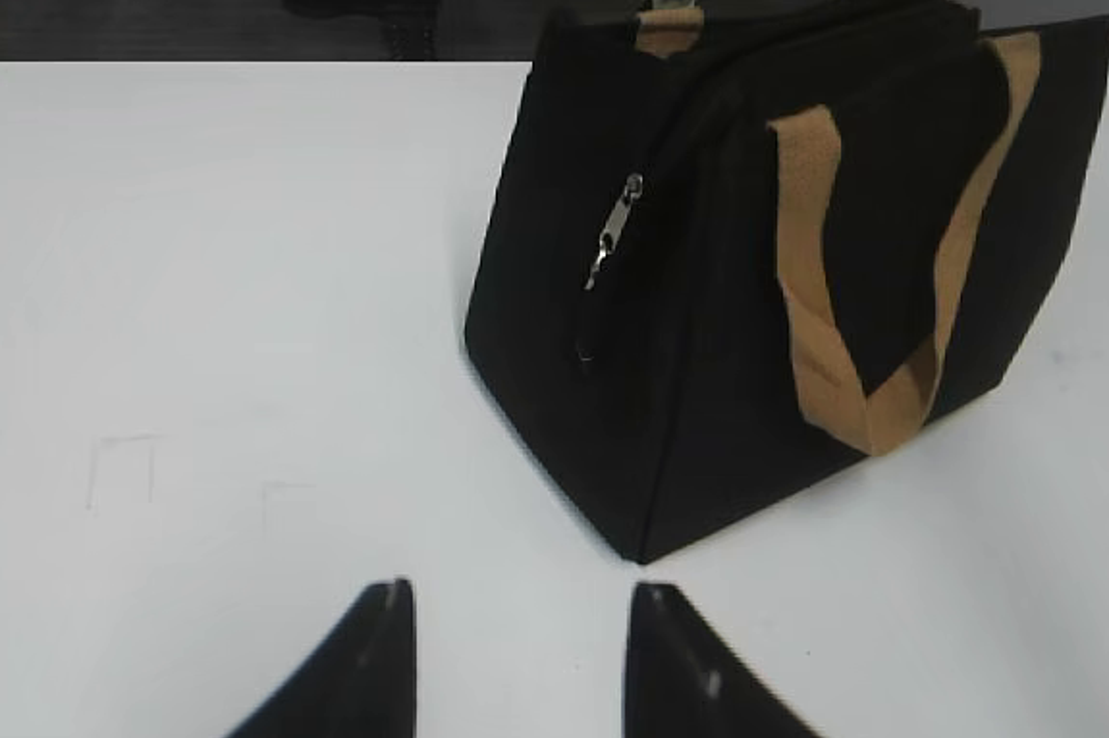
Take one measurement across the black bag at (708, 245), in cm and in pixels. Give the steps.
Actual size ≈ 24.6 cm
Edges: (496, 195), (1031, 323)
Apparent size = sqrt((1031 - 496)^2 + (323 - 195)^2) = 550 px
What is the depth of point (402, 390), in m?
0.471
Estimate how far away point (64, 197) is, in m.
0.562
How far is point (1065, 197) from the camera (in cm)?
38.1
